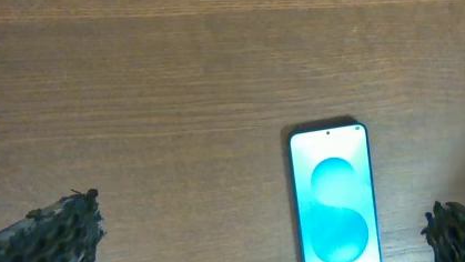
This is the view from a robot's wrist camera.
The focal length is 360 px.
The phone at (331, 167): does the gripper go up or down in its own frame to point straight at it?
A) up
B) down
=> B
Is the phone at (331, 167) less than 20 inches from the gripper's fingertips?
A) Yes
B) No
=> A
